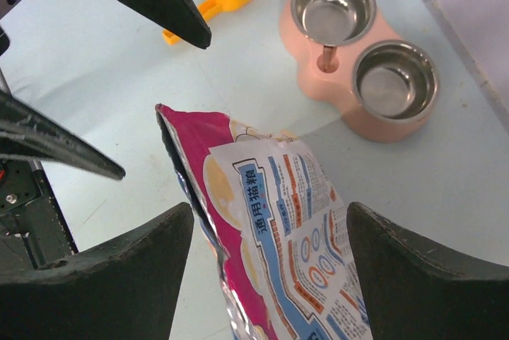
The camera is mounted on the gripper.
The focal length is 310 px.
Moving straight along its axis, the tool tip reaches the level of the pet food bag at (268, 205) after six centimetres.
